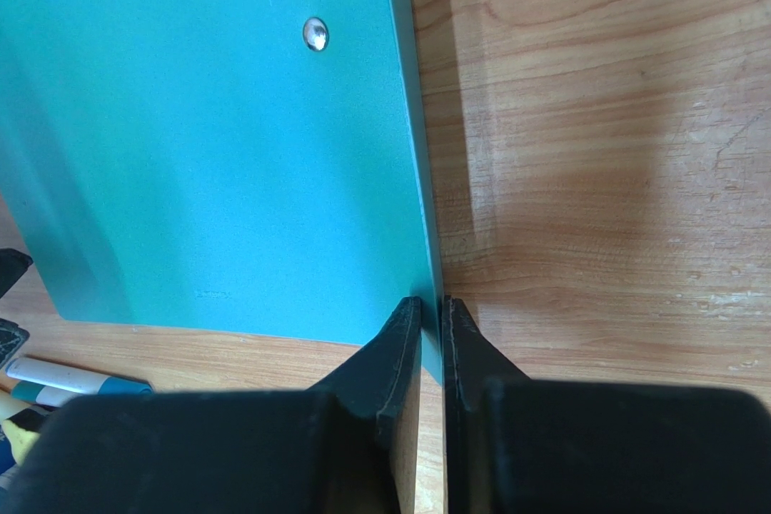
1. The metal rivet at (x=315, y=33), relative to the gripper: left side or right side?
left
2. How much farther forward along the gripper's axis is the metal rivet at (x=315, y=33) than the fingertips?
approx. 5.3 centimetres
